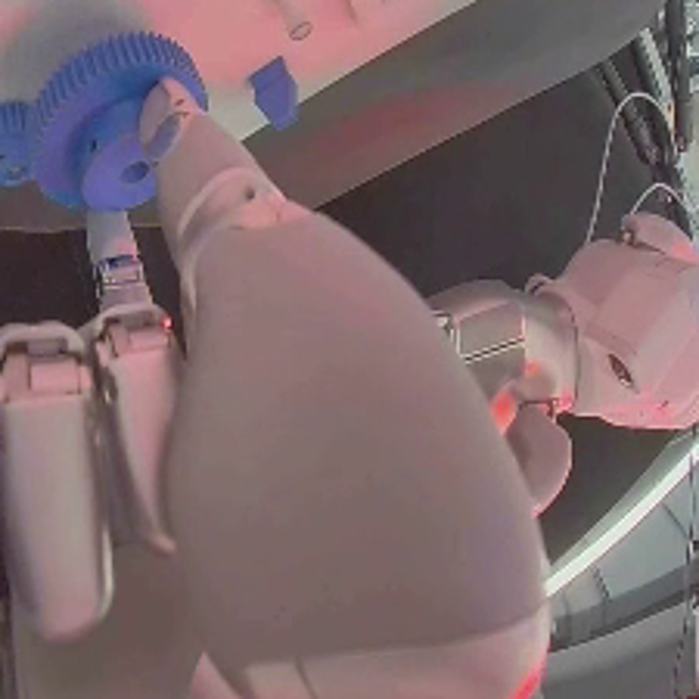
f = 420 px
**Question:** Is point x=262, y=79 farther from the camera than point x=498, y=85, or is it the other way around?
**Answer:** point x=498, y=85

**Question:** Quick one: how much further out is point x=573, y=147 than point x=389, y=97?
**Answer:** 12.2 inches

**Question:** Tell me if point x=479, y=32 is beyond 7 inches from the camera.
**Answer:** yes

